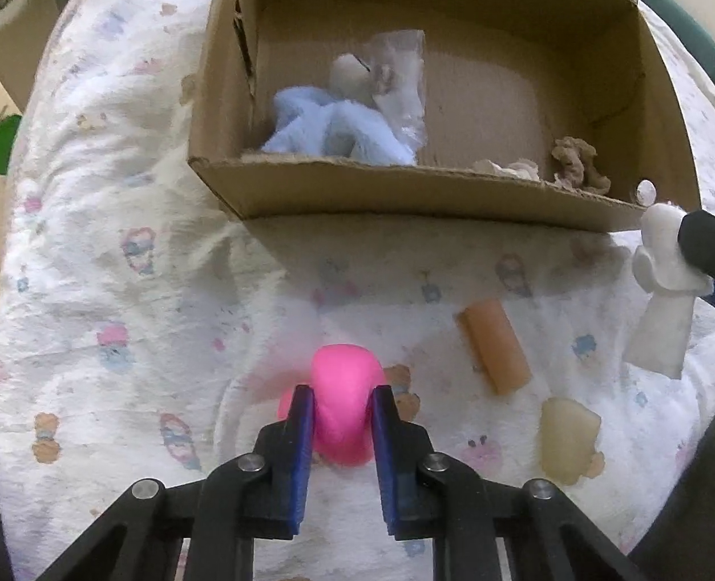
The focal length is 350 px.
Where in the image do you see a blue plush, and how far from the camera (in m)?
(335, 131), 0.133 m

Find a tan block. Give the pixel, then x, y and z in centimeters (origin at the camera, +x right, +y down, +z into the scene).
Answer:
[569,431], at (11.2, 7.2, 14.9)

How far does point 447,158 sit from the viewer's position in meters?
0.208

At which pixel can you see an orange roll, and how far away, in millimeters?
[492,345], 173 millimeters

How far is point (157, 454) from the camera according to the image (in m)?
0.135

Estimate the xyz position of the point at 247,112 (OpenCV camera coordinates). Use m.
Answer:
(-0.062, -0.104, 0.177)

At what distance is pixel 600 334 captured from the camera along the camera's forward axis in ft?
0.608

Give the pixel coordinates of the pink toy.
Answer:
[343, 405]

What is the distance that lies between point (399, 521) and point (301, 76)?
0.763ft

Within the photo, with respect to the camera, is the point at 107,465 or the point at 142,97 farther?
the point at 142,97

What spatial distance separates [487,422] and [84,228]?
243mm

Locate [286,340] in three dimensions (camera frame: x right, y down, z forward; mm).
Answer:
(-33, 23, 159)

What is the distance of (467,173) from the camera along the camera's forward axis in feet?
0.354

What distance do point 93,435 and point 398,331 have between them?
16.8 cm

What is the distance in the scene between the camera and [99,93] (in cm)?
17.7

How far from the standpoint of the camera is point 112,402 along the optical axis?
0.139 m

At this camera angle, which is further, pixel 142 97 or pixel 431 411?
pixel 142 97

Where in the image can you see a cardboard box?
(403, 200)

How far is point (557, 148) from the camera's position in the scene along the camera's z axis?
0.220 meters

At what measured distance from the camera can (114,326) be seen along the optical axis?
0.494 ft

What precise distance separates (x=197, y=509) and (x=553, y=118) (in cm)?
31.5

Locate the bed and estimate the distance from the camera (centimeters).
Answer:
(129, 279), 15.2 centimeters
